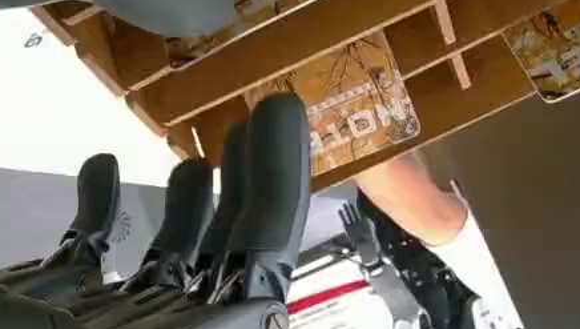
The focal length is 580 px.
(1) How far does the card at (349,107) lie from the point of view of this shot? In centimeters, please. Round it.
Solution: 21
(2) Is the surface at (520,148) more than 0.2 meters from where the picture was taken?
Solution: Yes.
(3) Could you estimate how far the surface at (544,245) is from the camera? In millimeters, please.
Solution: 292
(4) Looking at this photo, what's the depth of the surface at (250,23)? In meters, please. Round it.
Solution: 0.13
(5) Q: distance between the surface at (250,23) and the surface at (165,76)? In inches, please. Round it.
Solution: 3
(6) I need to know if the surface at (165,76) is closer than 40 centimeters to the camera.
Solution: Yes.
